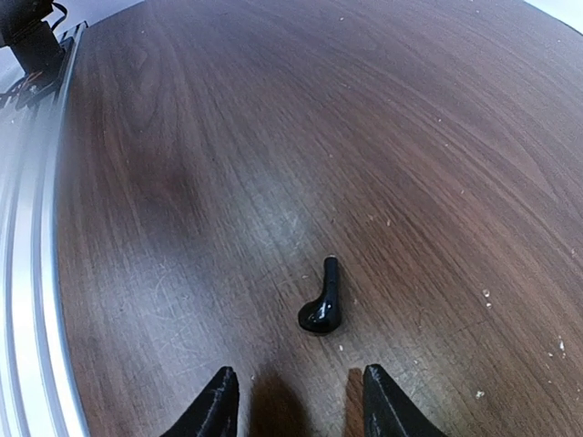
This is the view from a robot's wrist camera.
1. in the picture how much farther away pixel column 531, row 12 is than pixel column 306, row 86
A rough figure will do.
12 cm.
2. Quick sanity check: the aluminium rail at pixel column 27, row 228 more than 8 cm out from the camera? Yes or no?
Yes.
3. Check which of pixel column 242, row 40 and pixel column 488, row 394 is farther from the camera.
Pixel column 242, row 40.
